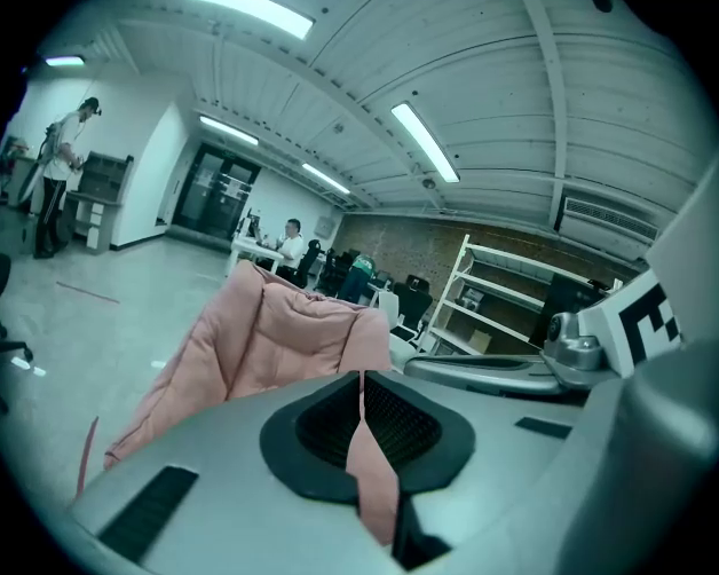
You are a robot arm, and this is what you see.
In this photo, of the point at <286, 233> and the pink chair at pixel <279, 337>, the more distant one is the point at <286, 233>.
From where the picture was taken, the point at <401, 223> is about 3.86 metres away.
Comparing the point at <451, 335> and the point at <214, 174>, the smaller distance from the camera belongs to the point at <451, 335>.
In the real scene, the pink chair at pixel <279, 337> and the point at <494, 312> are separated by 2.77 metres, point to point.
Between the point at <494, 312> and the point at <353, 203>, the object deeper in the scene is the point at <353, 203>.
